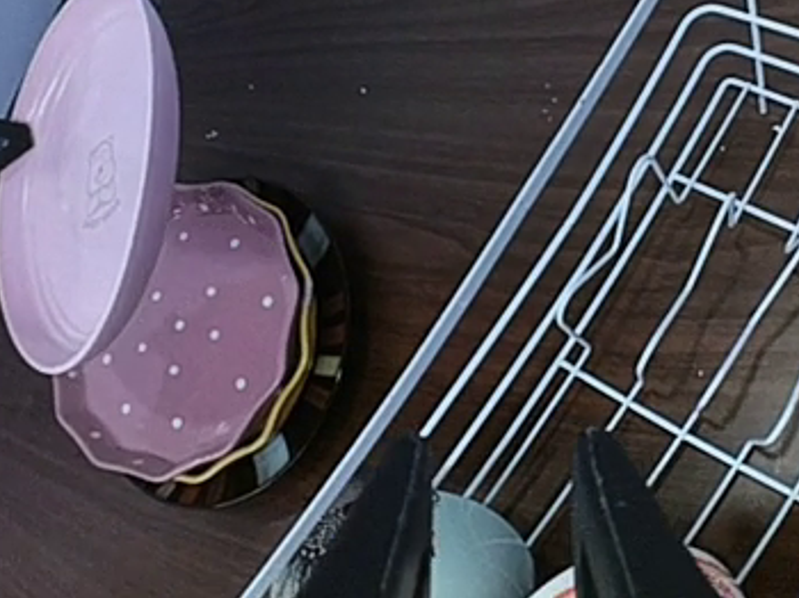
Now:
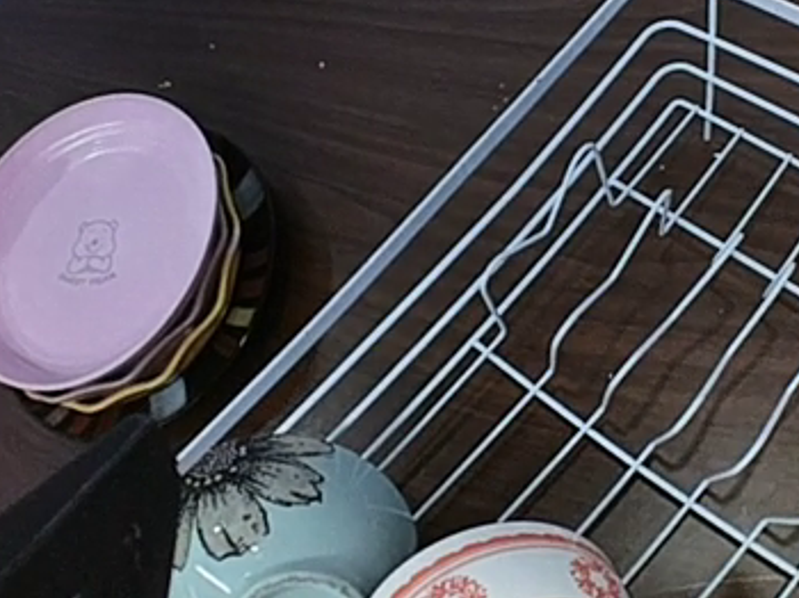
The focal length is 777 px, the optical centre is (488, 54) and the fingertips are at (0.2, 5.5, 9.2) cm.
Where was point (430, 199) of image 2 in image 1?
[509, 217]
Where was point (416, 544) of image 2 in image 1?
[534, 573]
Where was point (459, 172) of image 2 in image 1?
[534, 184]
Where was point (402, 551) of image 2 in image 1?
[522, 582]
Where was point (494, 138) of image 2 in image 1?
[563, 143]
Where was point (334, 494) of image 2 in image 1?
[447, 544]
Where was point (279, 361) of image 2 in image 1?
[386, 406]
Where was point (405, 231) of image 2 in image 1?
[489, 254]
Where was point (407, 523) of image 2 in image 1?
[521, 551]
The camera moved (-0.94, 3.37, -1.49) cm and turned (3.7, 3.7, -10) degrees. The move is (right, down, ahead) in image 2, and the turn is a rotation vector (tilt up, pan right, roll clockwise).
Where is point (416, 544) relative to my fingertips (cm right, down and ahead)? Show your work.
Same point in image 1: (534, 573)
Lens distortion: too large to triangulate
Depth by eye ≈ 29.3 cm
Right of the camera ≈ -3.1 cm
Down from the camera ≈ 21.5 cm
From the fingertips = (right, down, depth) - fingertips = (-3.1, 21.5, 29.3) - (0.2, 5.5, 9.2) = (-3.3, 16.0, 20.1) cm
Between the fingers? no
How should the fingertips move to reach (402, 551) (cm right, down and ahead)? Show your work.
Same point in image 1: (522, 582)
Lens distortion: too large to triangulate
Depth by eye ≈ 27.3 cm
Right of the camera ≈ -3.5 cm
Down from the camera ≈ 20.4 cm
From the fingertips = (right, down, depth) - fingertips = (-3.5, 20.4, 27.3) - (0.2, 5.5, 9.2) = (-3.7, 14.9, 18.1) cm
Between the fingers? no
